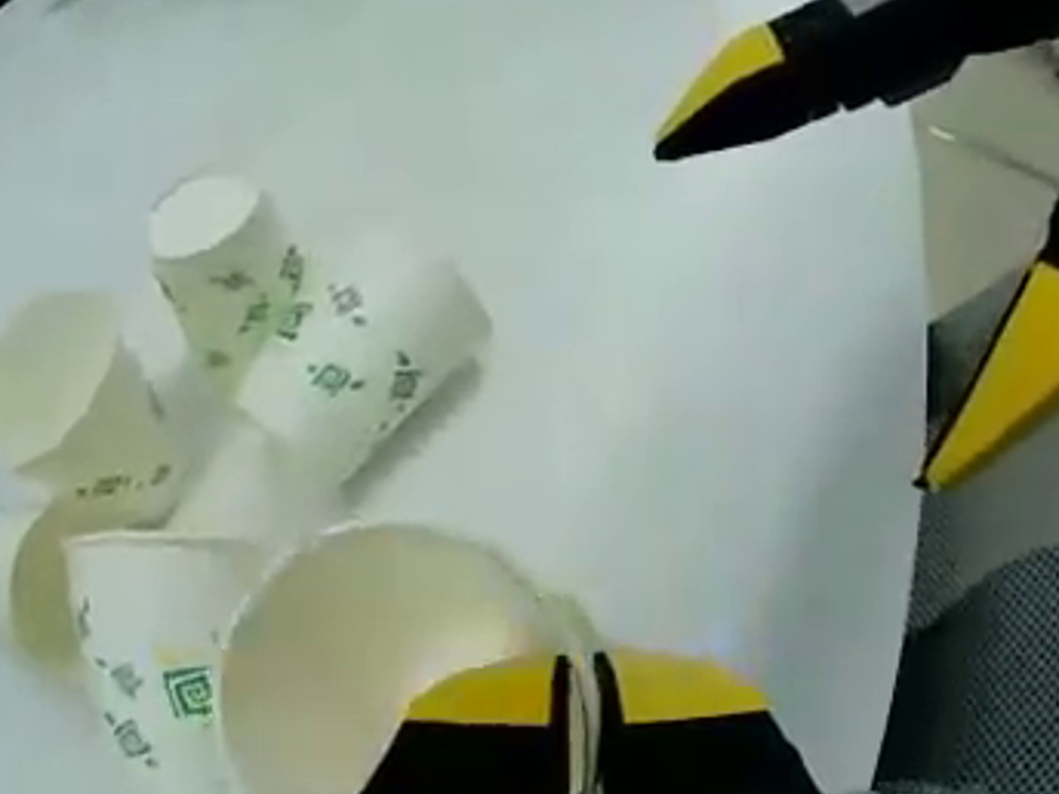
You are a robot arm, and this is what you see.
<question>Could you tell me whether the white paper cup near column 395, row 324 would fit into a gap 0.13 m wide?</question>
<answer>yes</answer>
<question>what is distance of the white paper cup near column 395, row 324 to the camera
Measure in m. No need to be exact.</question>
<answer>0.23</answer>
